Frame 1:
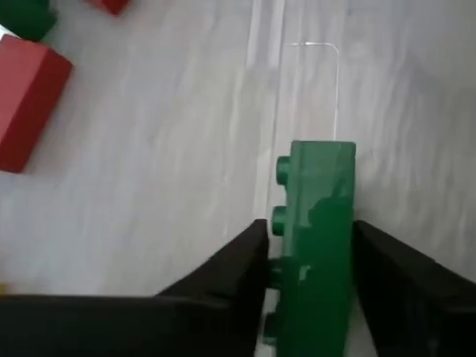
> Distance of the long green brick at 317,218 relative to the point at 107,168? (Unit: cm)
about 10.5 cm
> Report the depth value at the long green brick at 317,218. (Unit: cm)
about 8.8 cm
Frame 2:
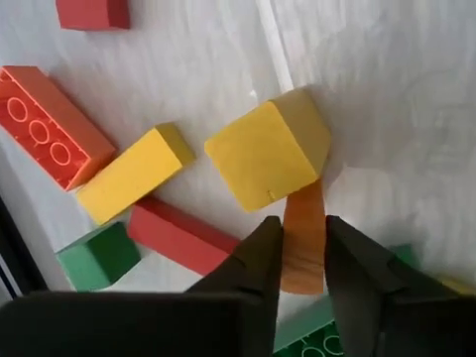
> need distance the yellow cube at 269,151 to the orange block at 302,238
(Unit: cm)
about 2.8 cm
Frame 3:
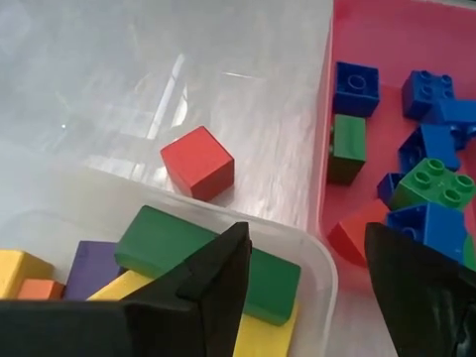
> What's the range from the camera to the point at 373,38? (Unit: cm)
about 22.8 cm
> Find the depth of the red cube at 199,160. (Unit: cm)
about 18.2 cm
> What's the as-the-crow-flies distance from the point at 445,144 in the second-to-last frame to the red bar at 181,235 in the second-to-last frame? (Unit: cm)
about 14.2 cm
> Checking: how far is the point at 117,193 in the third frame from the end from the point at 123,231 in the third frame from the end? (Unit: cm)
about 1.8 cm
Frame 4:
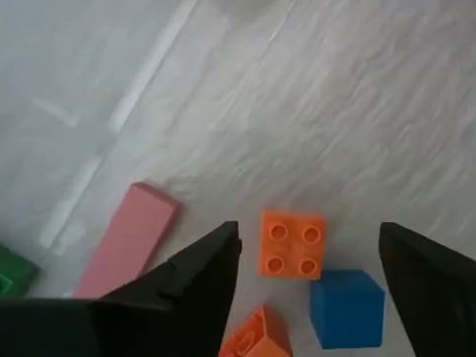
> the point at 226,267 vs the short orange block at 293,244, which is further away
the short orange block at 293,244
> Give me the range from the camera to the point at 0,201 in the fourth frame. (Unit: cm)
about 18.0 cm
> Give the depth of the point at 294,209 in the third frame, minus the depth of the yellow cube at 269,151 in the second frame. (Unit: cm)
9.9 cm
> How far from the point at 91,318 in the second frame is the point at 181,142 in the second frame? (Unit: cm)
about 14.5 cm
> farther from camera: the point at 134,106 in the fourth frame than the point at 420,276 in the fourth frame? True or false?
true
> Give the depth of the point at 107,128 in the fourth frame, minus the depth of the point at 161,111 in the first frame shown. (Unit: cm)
2.6 cm
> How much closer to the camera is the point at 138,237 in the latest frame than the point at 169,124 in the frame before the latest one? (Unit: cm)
6.3 cm
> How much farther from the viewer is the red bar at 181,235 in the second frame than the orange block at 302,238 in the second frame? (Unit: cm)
about 9.1 cm
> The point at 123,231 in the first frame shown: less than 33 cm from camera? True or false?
true
